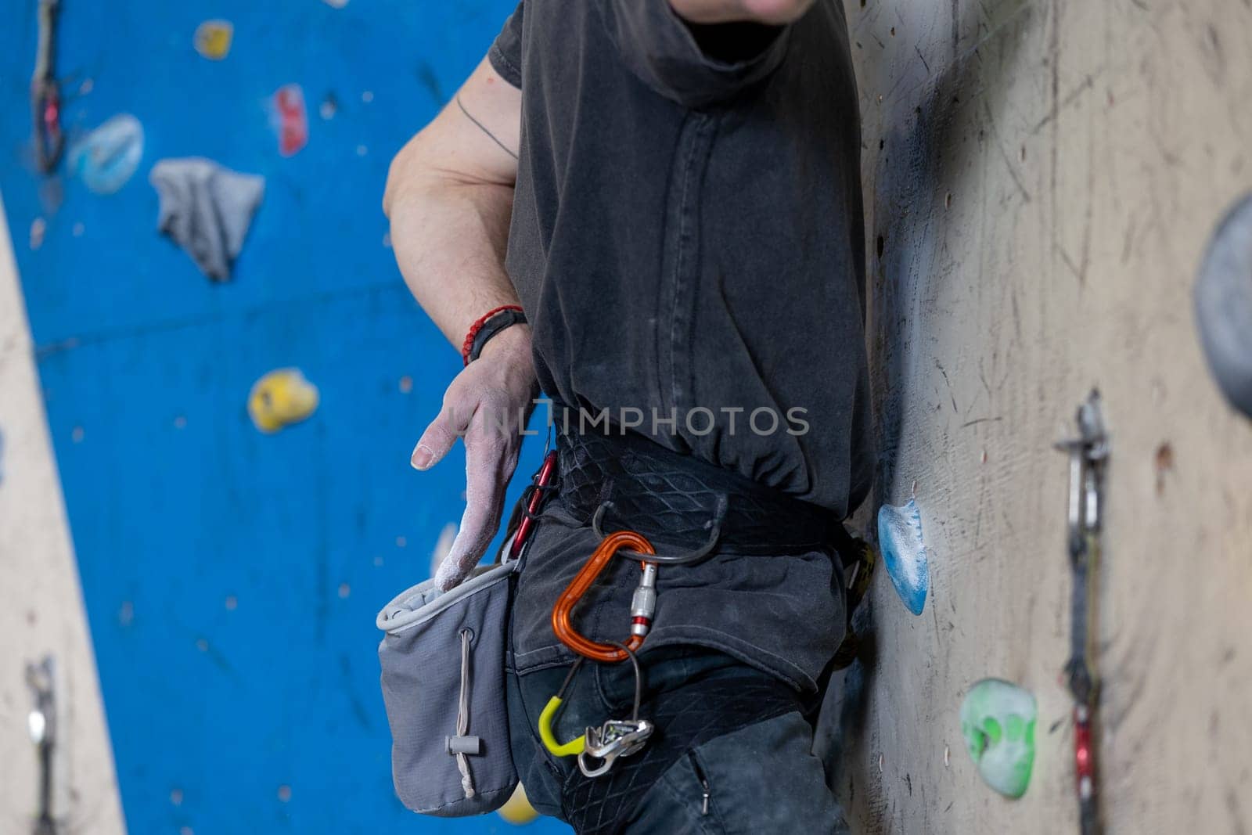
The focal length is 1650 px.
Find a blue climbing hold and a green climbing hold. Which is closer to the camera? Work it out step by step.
Blue climbing hold: at (904, 552), depth ~ 137.7 cm
Green climbing hold: at (1001, 734), depth ~ 117.7 cm
Depths: 117.7 < 137.7
Answer: green climbing hold
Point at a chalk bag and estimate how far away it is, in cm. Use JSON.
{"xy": [448, 695], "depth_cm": 141.5}
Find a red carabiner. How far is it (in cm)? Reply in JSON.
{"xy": [534, 506], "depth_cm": 146.8}
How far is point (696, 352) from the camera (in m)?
1.26
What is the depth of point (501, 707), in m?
1.41
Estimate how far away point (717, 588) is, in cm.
131.9
